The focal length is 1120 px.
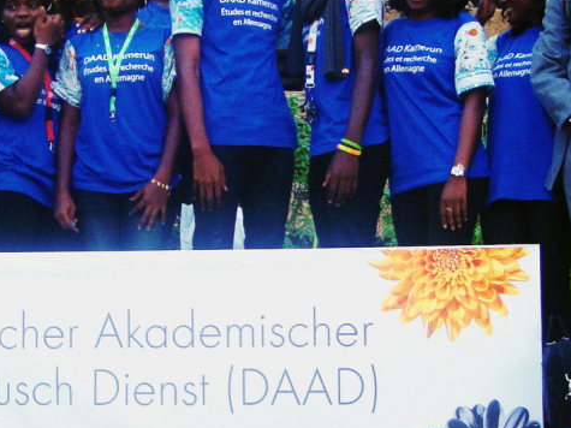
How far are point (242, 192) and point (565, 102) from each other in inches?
50.3

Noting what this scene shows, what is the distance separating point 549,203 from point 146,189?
154 cm

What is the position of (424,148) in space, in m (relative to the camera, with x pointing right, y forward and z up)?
(0.53, 4.26, 0.25)

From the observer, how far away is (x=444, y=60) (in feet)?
14.2

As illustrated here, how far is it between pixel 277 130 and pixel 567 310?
1291 mm

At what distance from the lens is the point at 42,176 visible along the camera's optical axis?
14.6 feet

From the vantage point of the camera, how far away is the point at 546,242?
166 inches

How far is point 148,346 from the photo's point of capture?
390 centimetres

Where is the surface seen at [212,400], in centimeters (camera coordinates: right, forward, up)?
(-25, 387, -64)

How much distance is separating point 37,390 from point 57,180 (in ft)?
3.07

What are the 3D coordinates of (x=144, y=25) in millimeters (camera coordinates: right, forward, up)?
(-586, 4613, 783)

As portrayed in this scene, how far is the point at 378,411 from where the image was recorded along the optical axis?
384cm

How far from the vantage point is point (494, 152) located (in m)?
4.33

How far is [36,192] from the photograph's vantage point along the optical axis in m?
4.42

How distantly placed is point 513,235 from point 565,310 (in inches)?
13.4

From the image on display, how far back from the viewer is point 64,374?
154 inches

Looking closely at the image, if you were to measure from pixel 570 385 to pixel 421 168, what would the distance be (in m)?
0.99

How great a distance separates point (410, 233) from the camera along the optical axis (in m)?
4.35
